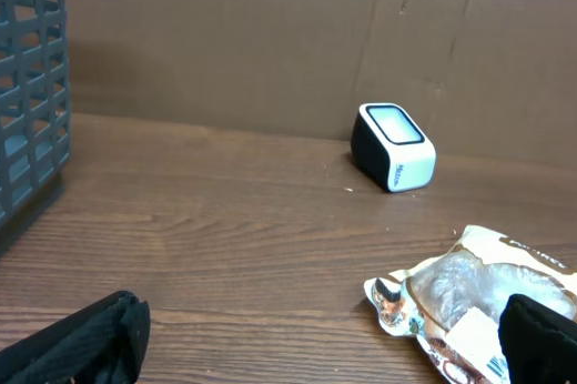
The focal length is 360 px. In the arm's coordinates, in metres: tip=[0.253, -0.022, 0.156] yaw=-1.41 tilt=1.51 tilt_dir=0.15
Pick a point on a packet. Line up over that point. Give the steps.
Packet: at (438, 300)
Where the gripper would land: below the image
Offset right in the image ≈ 0.132 m
Offset up in the image ≈ 0.150 m
Image right, in the arm's axes = (cos(yaw), sin(yaw)) = (cos(-1.41), sin(-1.41)) = (0.160, -0.987)
Image up, in the arm's axes = (-sin(yaw), cos(yaw)) = (0.987, 0.160)
Move = offset right × image right + offset up × image up = 0.132 × (0.160, -0.987) + 0.150 × (0.987, 0.160) = (0.169, -0.106) m
Goal = tip + move = (0.253, -0.022) + (0.169, -0.106) = (0.422, -0.128) m
Length of the move = √(0.169² + (-0.106)²) = 0.199 m
Lined up before the move (within 0.02 m)? 0.199 ≥ 0.02, so no
